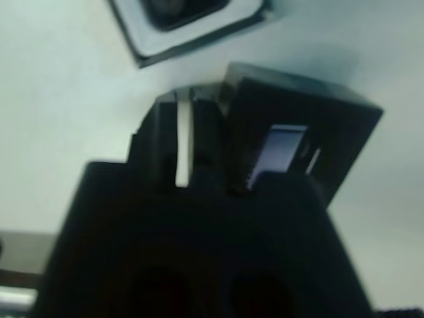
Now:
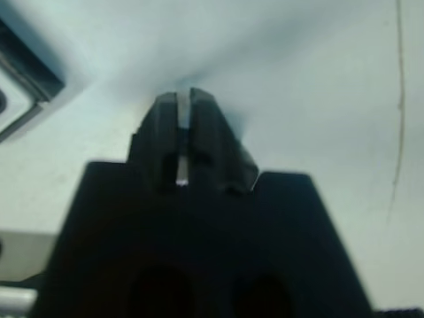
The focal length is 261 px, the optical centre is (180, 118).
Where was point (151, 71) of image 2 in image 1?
[348, 24]
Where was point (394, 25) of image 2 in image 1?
out of view
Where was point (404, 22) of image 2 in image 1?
out of view
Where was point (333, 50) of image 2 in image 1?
out of view
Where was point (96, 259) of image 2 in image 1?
on the gripper
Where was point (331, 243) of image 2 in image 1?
on the gripper
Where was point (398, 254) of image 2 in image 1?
out of view
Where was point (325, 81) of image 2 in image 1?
out of view
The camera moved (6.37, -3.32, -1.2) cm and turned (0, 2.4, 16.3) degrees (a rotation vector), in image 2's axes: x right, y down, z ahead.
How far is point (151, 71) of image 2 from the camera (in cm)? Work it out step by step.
Same point in image 1: (348, 24)
Lens distortion: small
With the camera's turn undone = (348, 24) rotated by (0, -2.4, -16.3) degrees = (301, -15)
Disparity in x = 301 - 151 = 150 px
Pixels from centre = 301 - 180 = 121 px
Depth = (focal length * move right - pixels from centre * move ahead) / disparity = (261 * 6.37 - 121 * (-1.2)) / 150 = (1662.57 - (-145.2)) / 150 = 1807.77 / 150 = 12.1 cm
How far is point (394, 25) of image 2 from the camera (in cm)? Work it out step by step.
Same point in image 1: out of view, so can't triangulate
Depth: about 12.5 cm
